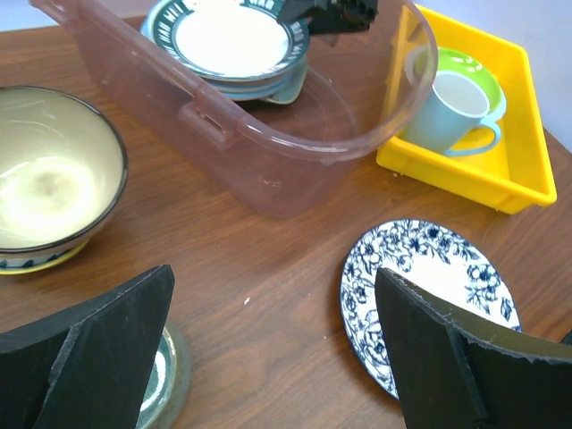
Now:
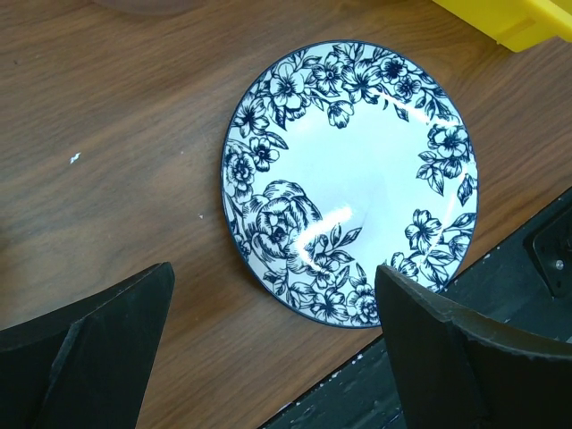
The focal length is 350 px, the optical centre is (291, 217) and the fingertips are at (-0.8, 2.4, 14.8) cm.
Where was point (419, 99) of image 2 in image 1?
[454, 249]
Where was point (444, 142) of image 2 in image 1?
[480, 276]
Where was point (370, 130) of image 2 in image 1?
[426, 272]
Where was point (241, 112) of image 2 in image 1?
[347, 265]
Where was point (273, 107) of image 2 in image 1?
[362, 262]
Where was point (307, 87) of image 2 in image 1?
[381, 248]
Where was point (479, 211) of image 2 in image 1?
[522, 325]
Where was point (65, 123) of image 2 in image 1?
[241, 280]
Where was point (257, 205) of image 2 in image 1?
[362, 327]
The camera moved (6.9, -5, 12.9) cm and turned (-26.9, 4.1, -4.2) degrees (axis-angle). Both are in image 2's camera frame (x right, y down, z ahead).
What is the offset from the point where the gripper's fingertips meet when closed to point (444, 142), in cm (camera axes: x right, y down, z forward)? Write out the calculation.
Same point in image 1: (480, 276)
Lens distortion: small, but the point shifts too little to triangulate reliably
Depth ≈ 29.8 cm
Right of the camera = (x - centre x) * depth / focal length = (444 - 291) * 29.8 / 350 = 13.0 cm
Down from the camera = (y - centre y) * depth / focal length = (142 - 217) * 29.8 / 350 = -6.4 cm
Offset = (right, down, depth) - fingertips = (13.0, -6.4, 29.8) - (-0.8, 2.4, 14.8) = (13.8, -8.8, 15.0) cm
Between the fingers? no
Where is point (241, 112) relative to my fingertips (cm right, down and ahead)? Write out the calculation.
Same point in image 1: (347, 265)
Lens distortion: small
Corrected for the turn = (347, 265) rotated by (26.9, -4.1, 4.2) degrees = (326, 100)
Disparity in x = 326 - 241 = 85 px
Pixels from centre = 326 - 291 = 35 px
Depth = (focal length * move right - pixels from centre * move ahead) / disparity = (350 * 6.9 - 35 * 12.9) / 85 = (2415 - 451.5) / 85 = 1963.5 / 85 = 23.1 cm
Right of the camera = (x - centre x) * depth / focal length = (241 - 291) * 23.1 / 350 = -3.3 cm
Down from the camera = (y - centre y) * depth / focal length = (112 - 217) * 23.1 / 350 = -6.9 cm
Offset = (right, down, depth) - fingertips = (-3.3, -6.9, 23.1) - (-0.8, 2.4, 14.8) = (-2.5, -9.3, 8.3) cm
Between the fingers? no
